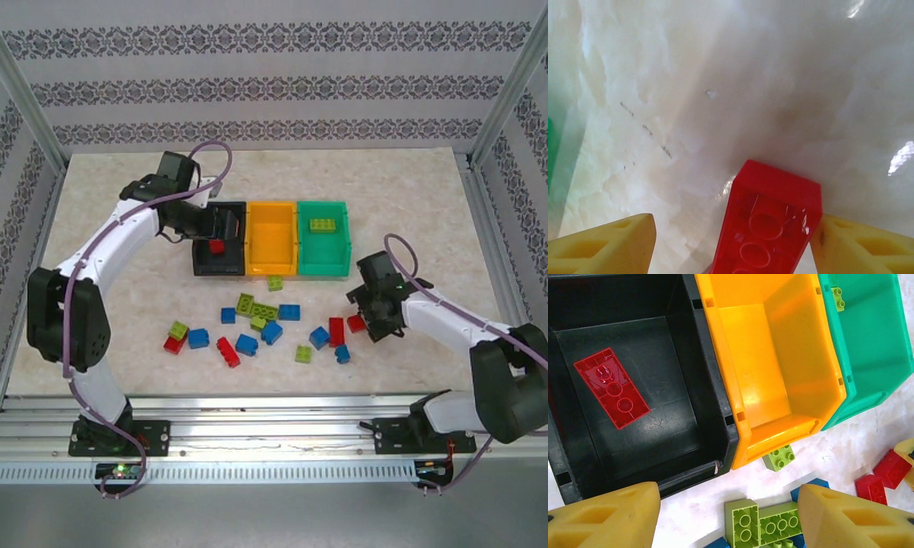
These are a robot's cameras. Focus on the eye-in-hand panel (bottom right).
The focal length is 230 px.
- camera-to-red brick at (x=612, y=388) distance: 18.9 cm
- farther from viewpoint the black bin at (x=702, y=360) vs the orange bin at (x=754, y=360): The orange bin
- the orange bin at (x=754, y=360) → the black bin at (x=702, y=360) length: 11.1 cm
